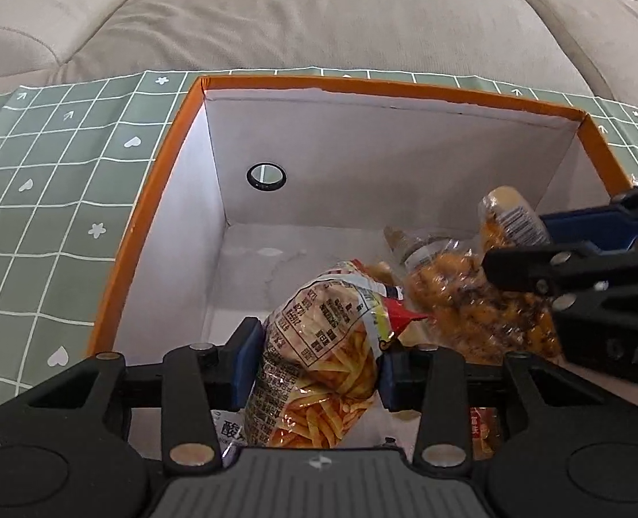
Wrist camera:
Operator: The orange box near (157, 213) — depth?
Robot: 0.159 m
Operator: Pixel (546, 409) — depth?
Robot: 0.069 m
Operator: Pixel (559, 47) — depth?
Robot: 0.510 m
Operator: Pixel (15, 157) — depth?
Robot: 0.325 m
Operator: Pixel (290, 18) — depth?
Robot: 0.467 m
Operator: Pixel (499, 212) — depth?
Robot: 0.170 m
Operator: Please report the distance between the lens and pixel (314, 381).
Robot: 0.125 m
Operator: Q: distance between the orange box near (157, 213) and pixel (546, 409)?
Robot: 0.146 m
